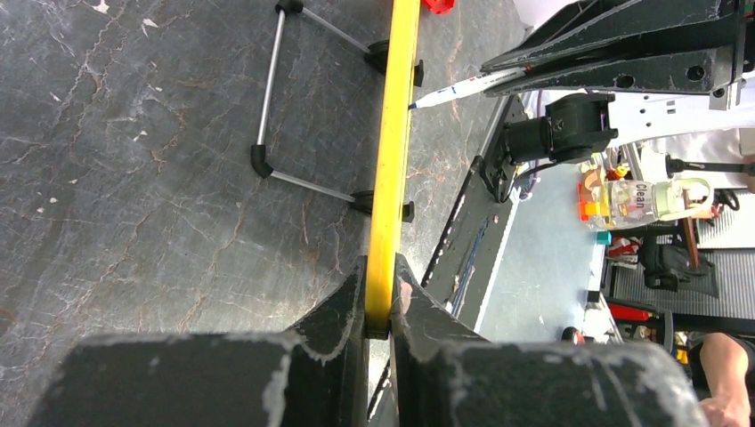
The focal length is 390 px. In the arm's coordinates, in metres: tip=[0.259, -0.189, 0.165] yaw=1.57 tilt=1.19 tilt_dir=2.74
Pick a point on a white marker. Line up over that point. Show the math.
White marker: pixel (481, 82)
Spot straight below the gripper: (215, 266)
Error right in the picture ≈ 0.107 m
Error up in the picture ≈ 0.118 m
Picture right, in the arm's axes = (cos(yaw), sin(yaw)) = (cos(1.57), sin(1.57)) = (0.001, 1.000)
Picture up, in the arm's axes = (-sin(yaw), cos(yaw)) = (-1.000, 0.001)
Move = error right × picture right + error up × picture up = 0.107 × (0.001, 1.000) + 0.118 × (-1.000, 0.001) = (-0.118, 0.107) m
Target = tip + move = (0.259, -0.189) + (-0.118, 0.107) = (0.141, -0.082) m
Distance to move = √((-0.118)² + 0.107²) = 0.159 m
Lined up before moving (within 0.02 m)? 0.159 ≥ 0.02, so no
